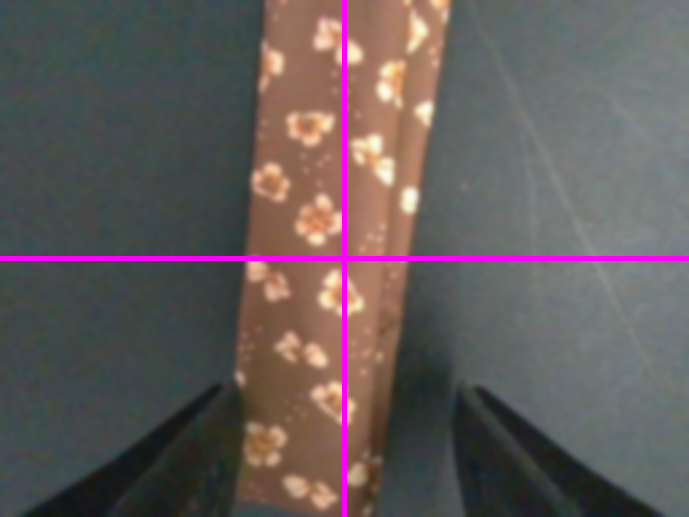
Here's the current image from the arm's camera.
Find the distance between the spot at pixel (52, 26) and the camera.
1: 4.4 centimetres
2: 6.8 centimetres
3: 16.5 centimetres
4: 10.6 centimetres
4
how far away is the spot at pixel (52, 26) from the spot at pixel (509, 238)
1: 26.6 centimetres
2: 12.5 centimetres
2
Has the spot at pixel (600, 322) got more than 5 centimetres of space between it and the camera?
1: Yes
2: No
1
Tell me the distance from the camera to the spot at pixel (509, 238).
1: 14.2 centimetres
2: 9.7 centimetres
2
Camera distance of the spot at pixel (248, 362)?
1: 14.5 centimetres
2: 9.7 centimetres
2
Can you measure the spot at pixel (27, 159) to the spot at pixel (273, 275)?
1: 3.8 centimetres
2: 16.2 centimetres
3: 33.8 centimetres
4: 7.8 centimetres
4
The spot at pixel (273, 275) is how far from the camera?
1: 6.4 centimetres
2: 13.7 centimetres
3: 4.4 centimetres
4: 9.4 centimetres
4
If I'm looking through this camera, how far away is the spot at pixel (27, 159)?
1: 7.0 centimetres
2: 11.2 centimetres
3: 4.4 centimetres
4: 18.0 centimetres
2
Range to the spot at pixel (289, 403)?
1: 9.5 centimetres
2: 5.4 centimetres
1
